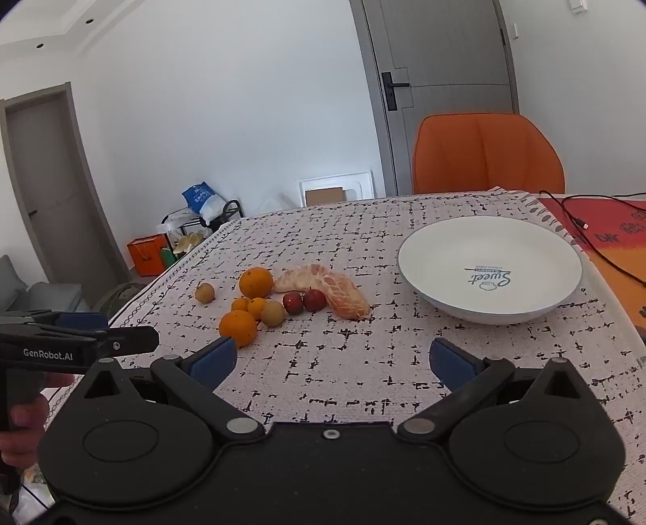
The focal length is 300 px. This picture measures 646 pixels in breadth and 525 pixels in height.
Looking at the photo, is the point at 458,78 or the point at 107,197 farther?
the point at 107,197

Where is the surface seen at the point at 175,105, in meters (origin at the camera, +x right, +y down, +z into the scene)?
(-1.116, -1.156, 1.725)

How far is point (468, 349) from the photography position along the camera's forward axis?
23.1 centimetres

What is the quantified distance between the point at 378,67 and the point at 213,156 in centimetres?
123.8

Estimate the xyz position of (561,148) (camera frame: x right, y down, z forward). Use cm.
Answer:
(102.9, -53.0, 98.2)

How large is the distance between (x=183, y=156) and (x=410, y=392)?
2.259 meters

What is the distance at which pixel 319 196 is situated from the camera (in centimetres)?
186.5

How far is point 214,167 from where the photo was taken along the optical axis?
1941 mm

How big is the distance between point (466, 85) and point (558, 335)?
1.689m

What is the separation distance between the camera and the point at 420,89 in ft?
4.739

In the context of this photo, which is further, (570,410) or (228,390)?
(228,390)

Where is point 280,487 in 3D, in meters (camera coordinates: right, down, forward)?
(-0.008, 0.036, 0.039)

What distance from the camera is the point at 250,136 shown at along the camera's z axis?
1.787 metres

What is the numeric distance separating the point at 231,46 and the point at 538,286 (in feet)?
6.773

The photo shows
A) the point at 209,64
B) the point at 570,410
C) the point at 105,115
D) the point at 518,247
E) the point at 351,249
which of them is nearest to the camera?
the point at 570,410

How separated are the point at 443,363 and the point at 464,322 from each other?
0.574ft

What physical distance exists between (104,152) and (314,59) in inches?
79.64

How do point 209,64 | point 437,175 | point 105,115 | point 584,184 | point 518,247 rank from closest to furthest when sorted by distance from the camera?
point 518,247, point 437,175, point 584,184, point 209,64, point 105,115

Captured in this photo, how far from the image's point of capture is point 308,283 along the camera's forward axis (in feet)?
1.183

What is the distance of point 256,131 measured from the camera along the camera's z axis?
5.779 feet

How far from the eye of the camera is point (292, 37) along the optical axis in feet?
4.625

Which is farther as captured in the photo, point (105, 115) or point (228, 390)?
point (105, 115)

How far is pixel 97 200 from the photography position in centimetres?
204.6
